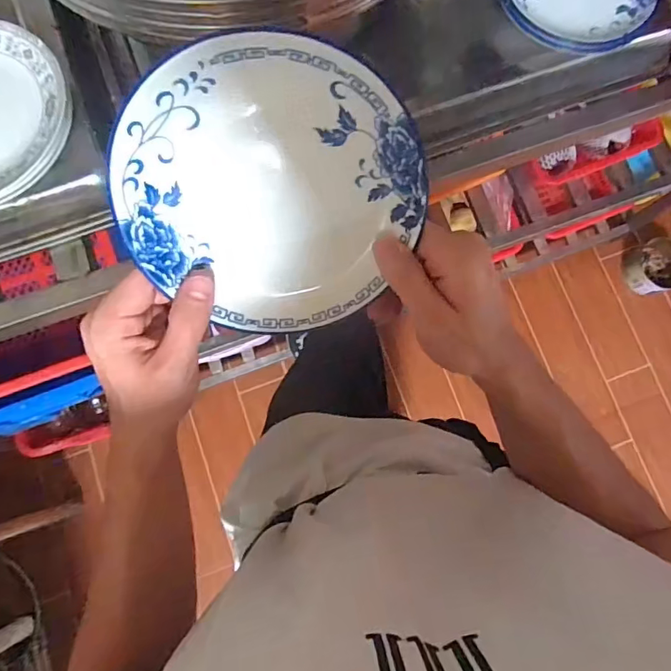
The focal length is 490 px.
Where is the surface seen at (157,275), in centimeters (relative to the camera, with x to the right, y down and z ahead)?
(-9.9, -3.5, 27.9)

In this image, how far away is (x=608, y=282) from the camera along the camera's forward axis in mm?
1425

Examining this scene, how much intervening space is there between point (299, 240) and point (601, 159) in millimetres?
837

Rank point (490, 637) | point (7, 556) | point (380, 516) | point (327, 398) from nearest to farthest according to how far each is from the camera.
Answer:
point (490, 637)
point (380, 516)
point (327, 398)
point (7, 556)

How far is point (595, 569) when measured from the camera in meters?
0.271

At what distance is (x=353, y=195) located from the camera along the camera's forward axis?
0.276m

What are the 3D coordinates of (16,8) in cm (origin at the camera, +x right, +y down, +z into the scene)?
(-30.1, -31.1, 46.8)

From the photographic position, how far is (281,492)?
52.0 centimetres

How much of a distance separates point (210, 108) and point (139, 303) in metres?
0.114

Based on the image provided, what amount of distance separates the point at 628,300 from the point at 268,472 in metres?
1.310

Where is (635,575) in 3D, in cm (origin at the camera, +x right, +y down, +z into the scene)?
(16.2, 12.9, 26.0)

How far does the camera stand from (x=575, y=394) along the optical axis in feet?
4.687

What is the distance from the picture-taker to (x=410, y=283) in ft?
0.911

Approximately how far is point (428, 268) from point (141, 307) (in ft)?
0.543

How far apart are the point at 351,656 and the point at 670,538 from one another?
11.22 inches

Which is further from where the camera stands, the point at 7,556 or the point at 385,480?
the point at 7,556

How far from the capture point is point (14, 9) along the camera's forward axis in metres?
0.467

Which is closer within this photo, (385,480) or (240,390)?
(385,480)

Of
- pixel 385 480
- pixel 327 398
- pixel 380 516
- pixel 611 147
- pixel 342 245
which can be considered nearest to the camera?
pixel 342 245

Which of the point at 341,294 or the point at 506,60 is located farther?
the point at 506,60

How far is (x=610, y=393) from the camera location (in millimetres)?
1400

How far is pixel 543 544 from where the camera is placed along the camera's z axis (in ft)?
0.992

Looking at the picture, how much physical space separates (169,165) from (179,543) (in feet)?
0.944
